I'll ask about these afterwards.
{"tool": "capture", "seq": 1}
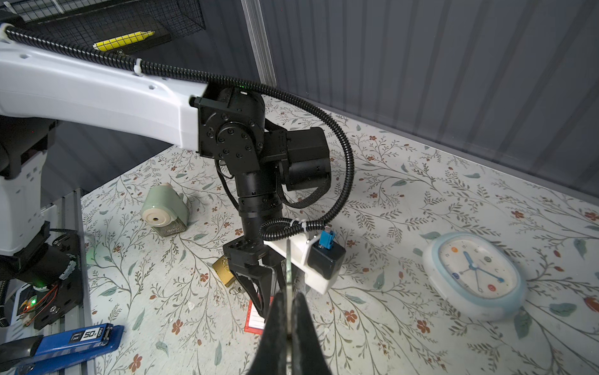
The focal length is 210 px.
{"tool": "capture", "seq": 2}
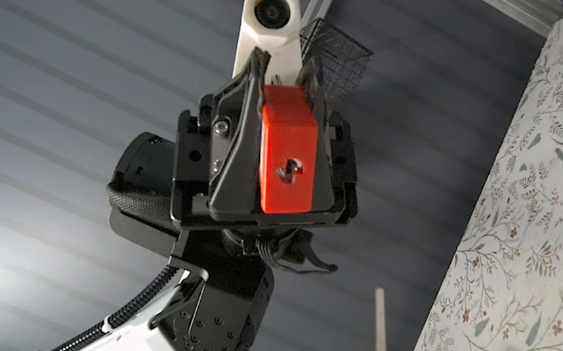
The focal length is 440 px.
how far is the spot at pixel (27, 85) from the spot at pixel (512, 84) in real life 31.1 in
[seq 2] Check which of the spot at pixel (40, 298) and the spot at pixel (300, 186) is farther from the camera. Farther: the spot at pixel (40, 298)
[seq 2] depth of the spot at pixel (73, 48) Roughly 30.5 in.
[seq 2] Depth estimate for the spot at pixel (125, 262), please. About 30.9 in from the camera.
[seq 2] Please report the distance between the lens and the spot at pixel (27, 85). The spot at pixel (27, 85) sits about 30.8 in away.
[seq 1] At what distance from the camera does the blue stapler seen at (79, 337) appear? Roughly 11.7 in.
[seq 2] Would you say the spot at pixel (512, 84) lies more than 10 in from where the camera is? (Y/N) Y
